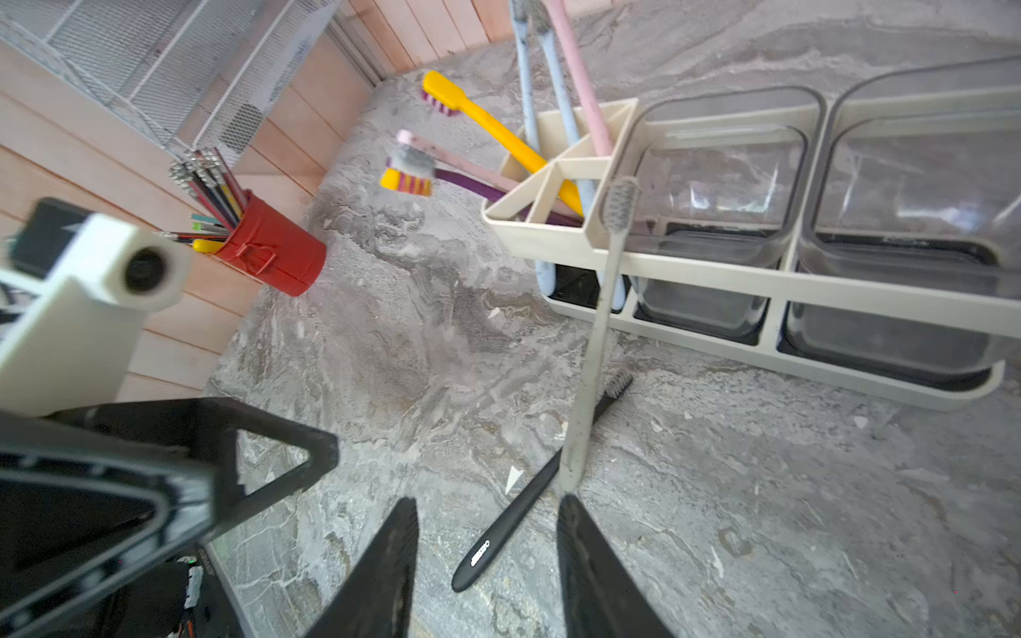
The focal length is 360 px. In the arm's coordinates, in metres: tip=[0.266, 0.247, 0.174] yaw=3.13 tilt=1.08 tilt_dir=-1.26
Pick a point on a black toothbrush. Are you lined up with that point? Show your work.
Black toothbrush: at (484, 552)
Spot straight below the gripper: (628, 531)
Gap right in the picture ~ -0.101 m
Gap up in the picture ~ -0.012 m
Picture right, in the arm's axes = (cos(yaw), sin(yaw)) = (cos(3.13), sin(3.13)) = (-1.000, 0.012)
Picture up, in the arm's axes = (-sin(yaw), cos(yaw)) = (-0.012, -1.000)
Move = gap right * picture right + gap up * picture up = -0.101 * (-1.000, 0.012) + (-0.012) * (-0.012, -1.000) = (0.101, 0.011) m
Goal = tip + move = (0.266, 0.247) + (0.101, 0.011) = (0.367, 0.258) m
Length of the move = sqrt(0.101**2 + 0.011**2) = 0.102 m
Lined up (within 0.02 m)? 0.102 >= 0.02, so no
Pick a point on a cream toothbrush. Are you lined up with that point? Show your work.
Cream toothbrush: at (622, 195)
Spot straight below the gripper: (628, 531)
Gap right in the picture ~ 0.046 m
Gap up in the picture ~ 0.136 m
Picture right, in the arm's axes = (cos(yaw), sin(yaw)) = (cos(3.13), sin(3.13)) = (-1.000, 0.012)
Picture up, in the arm's axes = (-sin(yaw), cos(yaw)) = (-0.012, -1.000)
Move = gap right * picture right + gap up * picture up = 0.046 * (-1.000, 0.012) + 0.136 * (-0.012, -1.000) = (-0.048, -0.135) m
Goal = tip + move = (0.266, 0.247) + (-0.048, -0.135) = (0.218, 0.112) m
Length of the move = sqrt((-0.048)**2 + (-0.135)**2) = 0.143 m
Lined up (within 0.02 m)? 0.143 >= 0.02, so no
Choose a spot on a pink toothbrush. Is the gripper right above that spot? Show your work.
Pink toothbrush: at (565, 32)
Spot straight below the gripper: (628, 531)
Gap right in the picture ~ 0.042 m (measured parallel to the ground, though from here the point appears left of the landing spot)
Gap up in the picture ~ 0.197 m
Picture right, in the arm's axes = (cos(yaw), sin(yaw)) = (cos(3.13), sin(3.13)) = (-1.000, 0.012)
Picture up, in the arm's axes = (-sin(yaw), cos(yaw)) = (-0.012, -1.000)
Move = gap right * picture right + gap up * picture up = 0.042 * (-1.000, 0.012) + 0.197 * (-0.012, -1.000) = (-0.044, -0.196) m
Goal = tip + move = (0.266, 0.247) + (-0.044, -0.196) = (0.222, 0.051) m
Length of the move = sqrt((-0.044)**2 + (-0.196)**2) = 0.201 m
Lined up (within 0.02 m)? 0.201 >= 0.02, so no
